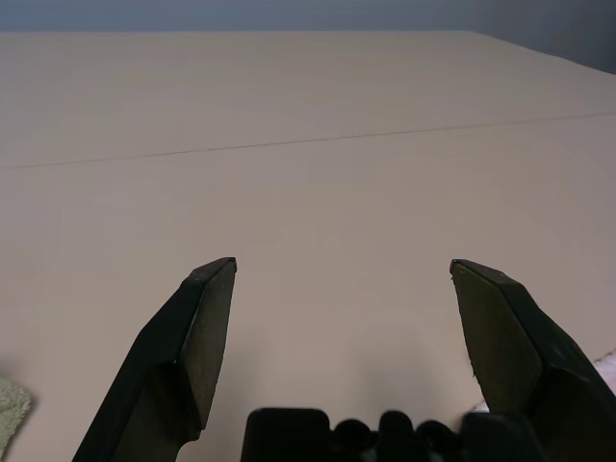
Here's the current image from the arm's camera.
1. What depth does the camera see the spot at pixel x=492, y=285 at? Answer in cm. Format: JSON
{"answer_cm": 9.5}
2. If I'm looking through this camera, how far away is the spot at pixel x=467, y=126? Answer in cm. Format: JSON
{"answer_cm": 45.4}
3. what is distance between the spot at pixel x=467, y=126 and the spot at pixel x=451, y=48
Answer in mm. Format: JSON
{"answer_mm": 447}
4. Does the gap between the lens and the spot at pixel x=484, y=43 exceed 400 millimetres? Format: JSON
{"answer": true}
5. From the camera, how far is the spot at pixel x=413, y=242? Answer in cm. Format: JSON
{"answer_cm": 26.9}
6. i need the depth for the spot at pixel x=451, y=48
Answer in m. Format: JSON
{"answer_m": 0.798}
